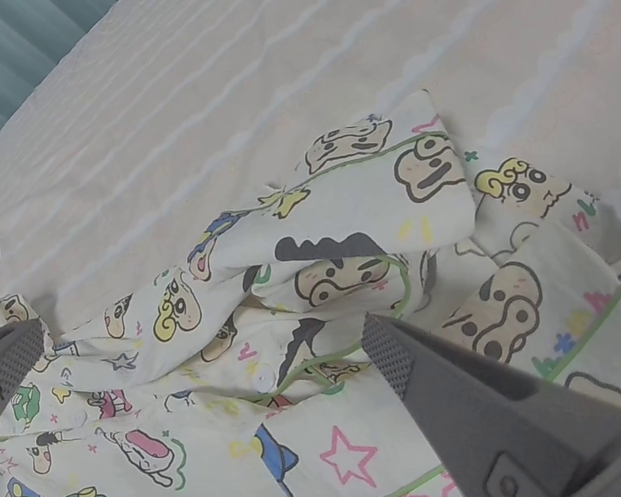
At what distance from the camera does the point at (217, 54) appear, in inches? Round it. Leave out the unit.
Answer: 14
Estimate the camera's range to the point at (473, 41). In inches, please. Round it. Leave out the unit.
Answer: 9
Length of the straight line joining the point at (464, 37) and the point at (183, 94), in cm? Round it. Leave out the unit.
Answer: 30
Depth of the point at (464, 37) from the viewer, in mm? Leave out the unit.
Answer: 225
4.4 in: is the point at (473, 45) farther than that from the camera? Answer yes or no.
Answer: Yes.
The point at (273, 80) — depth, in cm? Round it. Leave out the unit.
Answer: 29
